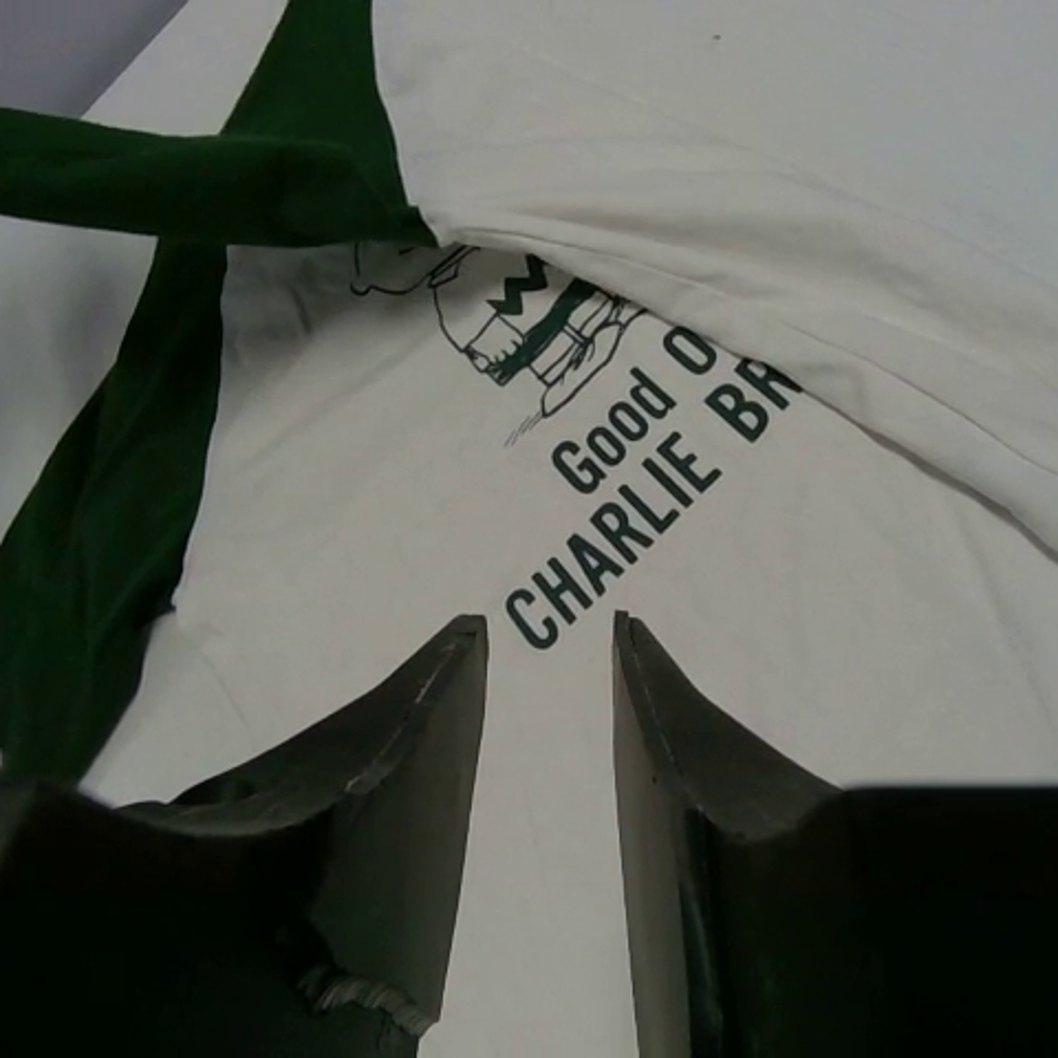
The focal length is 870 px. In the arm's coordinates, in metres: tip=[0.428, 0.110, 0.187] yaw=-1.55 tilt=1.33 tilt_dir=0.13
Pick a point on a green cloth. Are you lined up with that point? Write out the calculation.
Green cloth: pixel (303, 166)
Going straight down, the gripper lands at: (781, 779)
Gap right in the picture ≈ -0.180 m
Gap up in the picture ≈ 0.280 m
Picture right, in the arm's axes = (cos(yaw), sin(yaw)) = (cos(-1.55), sin(-1.55)) = (0.021, -1.000)
Picture up, in the arm's axes = (-sin(yaw), cos(yaw)) = (1.000, 0.021)
Move = gap right × picture right + gap up × picture up = -0.180 × (0.021, -1.000) + 0.280 × (1.000, 0.021) = (0.276, 0.186) m
New position = tip + move = (0.428, 0.110) + (0.276, 0.186) = (0.704, 0.296) m
Distance to move = √(0.276² + 0.186²) = 0.333 m
Lined up (within 0.02 m)? 0.333 ≥ 0.02, so no
